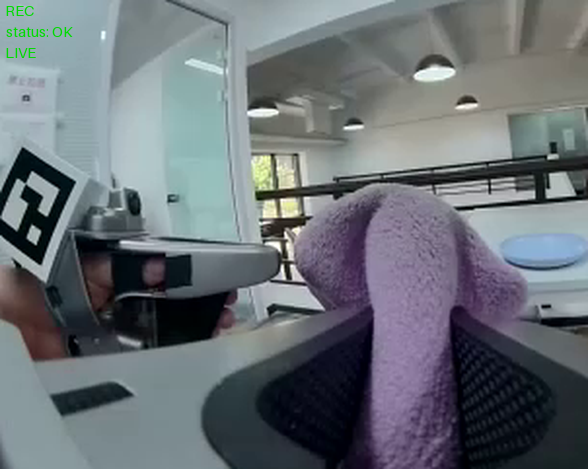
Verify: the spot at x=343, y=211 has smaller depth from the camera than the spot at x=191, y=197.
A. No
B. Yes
B

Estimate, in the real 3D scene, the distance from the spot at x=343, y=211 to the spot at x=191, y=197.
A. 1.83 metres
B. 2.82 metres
B

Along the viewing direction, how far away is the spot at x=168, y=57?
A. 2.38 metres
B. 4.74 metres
A

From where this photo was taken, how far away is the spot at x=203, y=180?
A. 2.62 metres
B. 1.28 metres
A

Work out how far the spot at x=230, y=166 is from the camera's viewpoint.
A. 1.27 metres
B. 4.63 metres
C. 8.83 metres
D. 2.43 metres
D

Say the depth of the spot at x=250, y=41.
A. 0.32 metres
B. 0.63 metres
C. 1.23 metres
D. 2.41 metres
D

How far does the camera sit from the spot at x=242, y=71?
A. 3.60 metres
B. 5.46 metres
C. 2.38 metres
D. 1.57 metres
C

